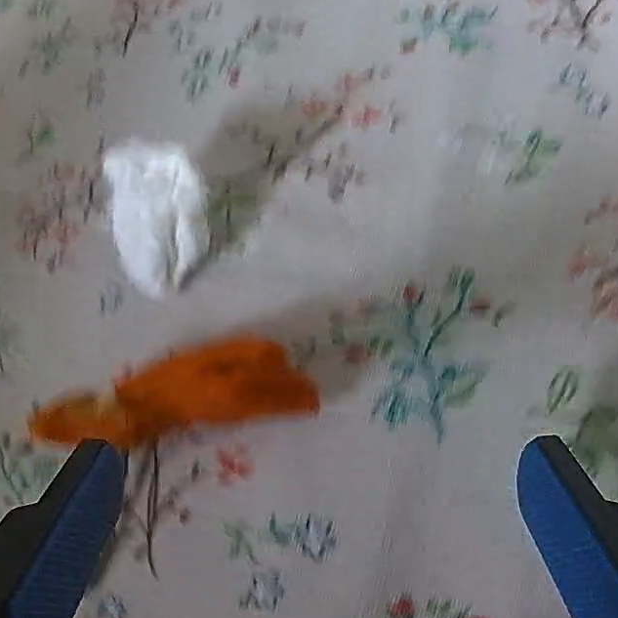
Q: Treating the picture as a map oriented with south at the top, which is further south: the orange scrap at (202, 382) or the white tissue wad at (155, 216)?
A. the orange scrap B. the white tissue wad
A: B
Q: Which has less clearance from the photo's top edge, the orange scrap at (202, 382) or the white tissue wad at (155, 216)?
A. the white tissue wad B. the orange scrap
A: A
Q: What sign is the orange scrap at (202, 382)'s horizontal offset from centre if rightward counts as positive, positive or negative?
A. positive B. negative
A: B
